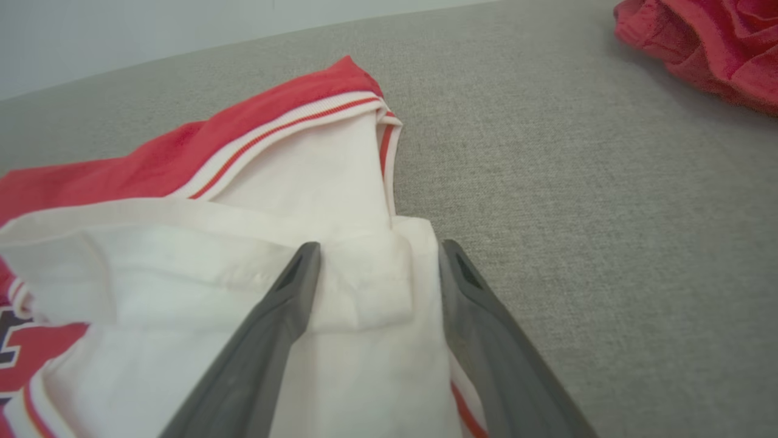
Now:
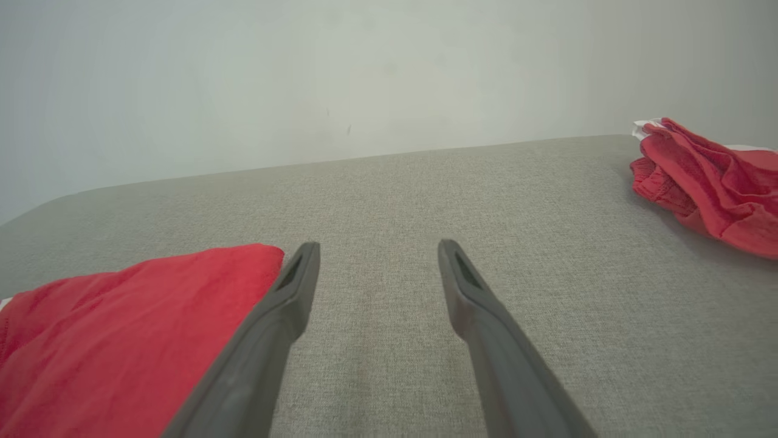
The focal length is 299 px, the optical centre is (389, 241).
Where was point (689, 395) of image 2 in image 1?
[668, 295]
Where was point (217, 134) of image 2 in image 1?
[103, 23]
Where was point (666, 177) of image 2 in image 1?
[661, 10]
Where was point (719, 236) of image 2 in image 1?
[728, 79]
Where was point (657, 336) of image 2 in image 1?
[630, 218]
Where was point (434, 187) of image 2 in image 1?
[357, 51]
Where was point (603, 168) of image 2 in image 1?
[579, 19]
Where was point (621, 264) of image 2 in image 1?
[590, 129]
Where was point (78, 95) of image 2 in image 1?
out of view
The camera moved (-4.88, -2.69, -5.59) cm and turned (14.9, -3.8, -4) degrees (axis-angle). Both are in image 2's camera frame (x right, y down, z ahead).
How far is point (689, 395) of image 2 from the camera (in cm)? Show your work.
Same point in image 1: (668, 295)
Lens distortion: too large to triangulate
Depth ≈ 14.2 cm
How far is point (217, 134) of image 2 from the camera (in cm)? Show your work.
Same point in image 1: (103, 23)
Lens distortion: too large to triangulate
Depth ≈ 61.2 cm
